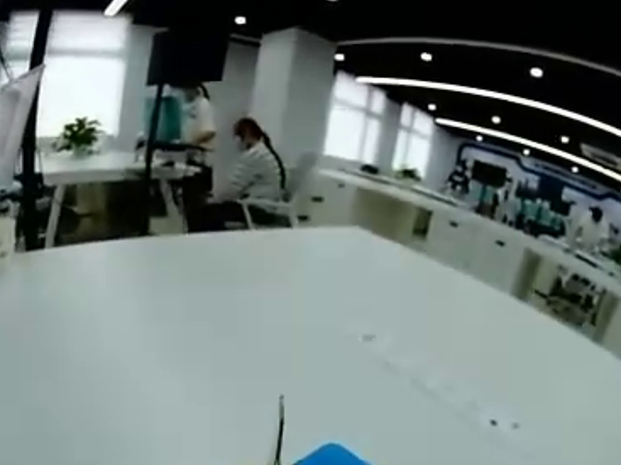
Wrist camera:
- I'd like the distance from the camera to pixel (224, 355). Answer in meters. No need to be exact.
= 0.36
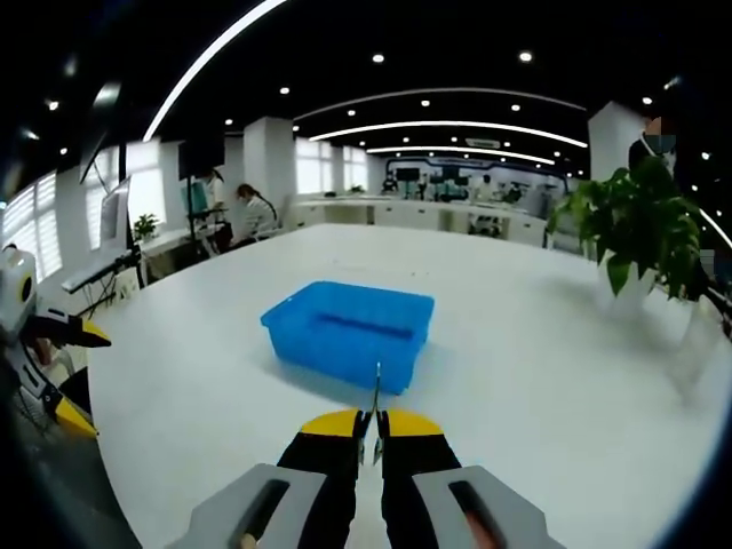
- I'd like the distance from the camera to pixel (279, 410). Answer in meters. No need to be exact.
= 0.19
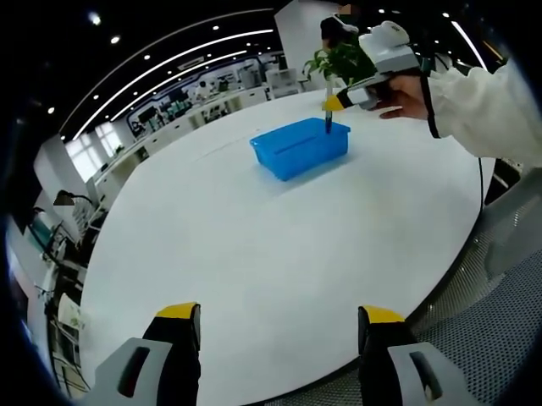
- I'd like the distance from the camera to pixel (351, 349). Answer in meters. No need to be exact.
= 0.12
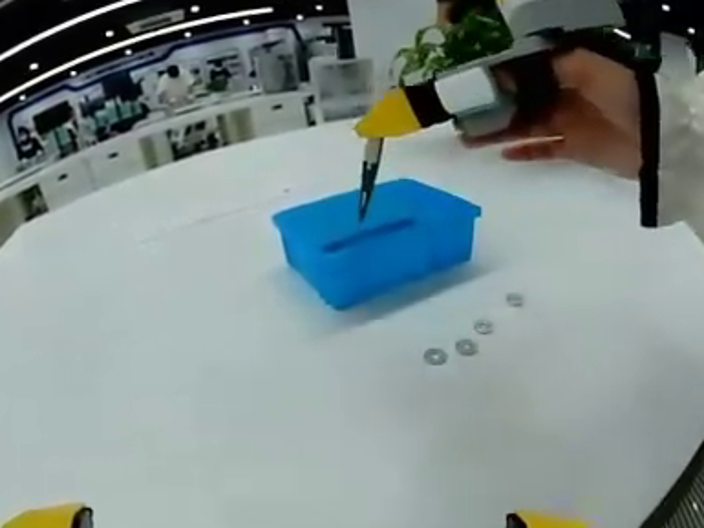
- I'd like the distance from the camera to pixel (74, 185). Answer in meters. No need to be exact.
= 2.15
